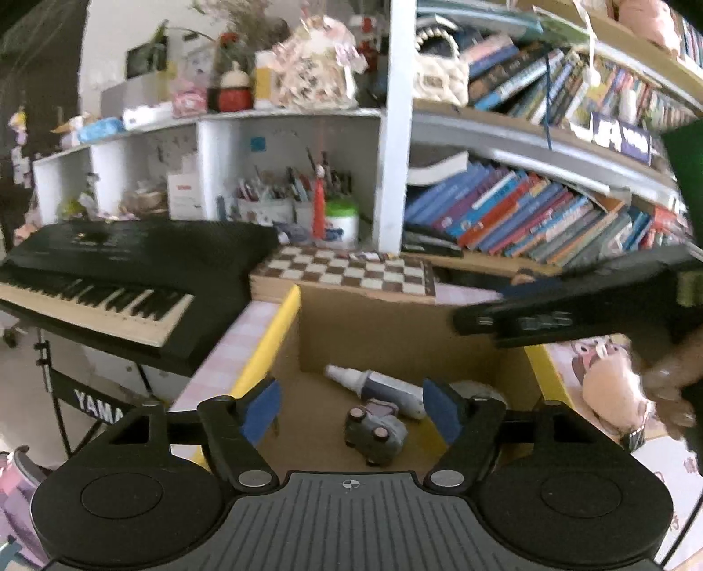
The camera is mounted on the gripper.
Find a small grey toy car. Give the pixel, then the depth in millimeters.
(375, 433), 257 millimetres
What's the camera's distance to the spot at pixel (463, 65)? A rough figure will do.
Around 427 millimetres
